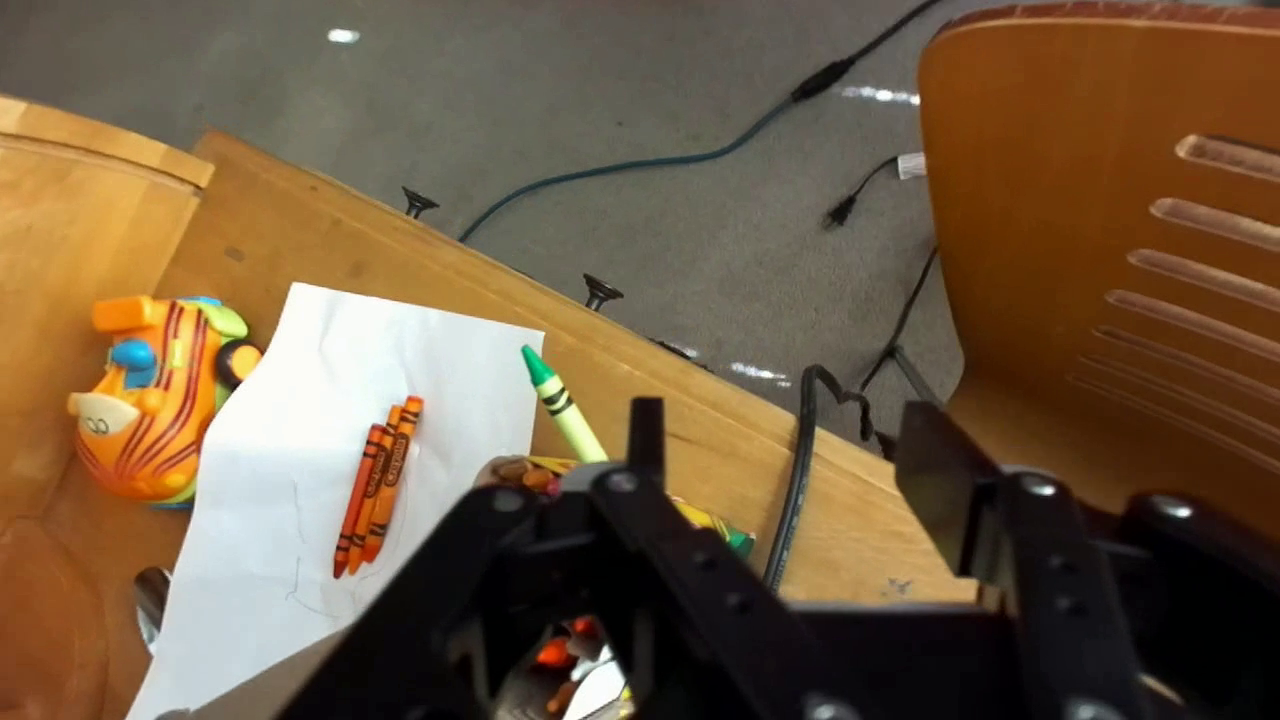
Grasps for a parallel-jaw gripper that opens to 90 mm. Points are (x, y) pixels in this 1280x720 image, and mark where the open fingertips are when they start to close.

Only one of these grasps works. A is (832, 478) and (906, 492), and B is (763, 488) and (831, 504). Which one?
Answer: B

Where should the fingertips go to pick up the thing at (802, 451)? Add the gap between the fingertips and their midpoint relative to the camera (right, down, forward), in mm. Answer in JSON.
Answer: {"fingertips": [[761, 500], [829, 517]], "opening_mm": 29, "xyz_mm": [62, 61, 307]}

